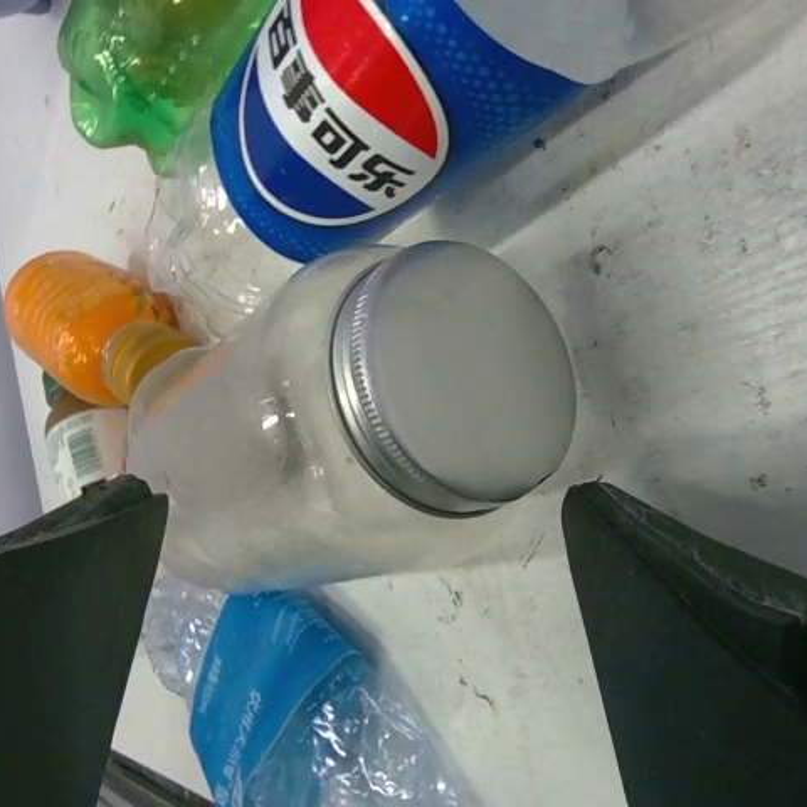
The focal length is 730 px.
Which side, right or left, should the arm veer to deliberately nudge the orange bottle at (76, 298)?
Left.
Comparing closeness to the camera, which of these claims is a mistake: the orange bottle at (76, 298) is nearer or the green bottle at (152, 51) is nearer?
The orange bottle is nearer.
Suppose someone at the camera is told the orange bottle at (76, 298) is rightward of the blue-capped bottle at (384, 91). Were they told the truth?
No.
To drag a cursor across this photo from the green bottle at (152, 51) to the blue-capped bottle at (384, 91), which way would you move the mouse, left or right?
Right.
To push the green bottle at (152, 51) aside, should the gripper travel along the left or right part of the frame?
Left.
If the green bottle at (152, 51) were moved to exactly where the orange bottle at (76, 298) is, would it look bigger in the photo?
No.
